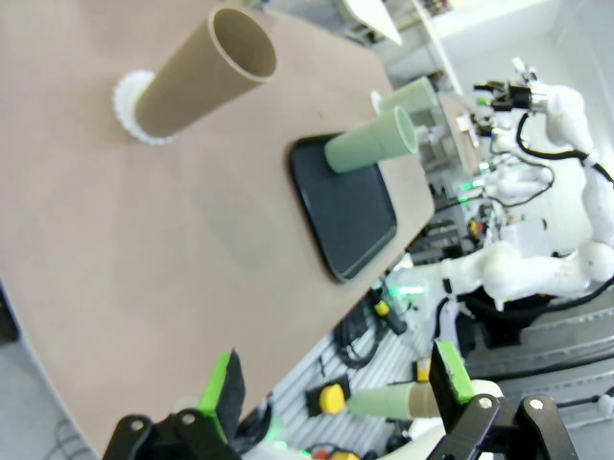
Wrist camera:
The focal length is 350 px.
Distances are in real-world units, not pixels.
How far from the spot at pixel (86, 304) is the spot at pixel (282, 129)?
approx. 0.467 m
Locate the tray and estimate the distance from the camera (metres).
(345, 205), 0.673 m
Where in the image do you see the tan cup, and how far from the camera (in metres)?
(197, 72), 0.275 m
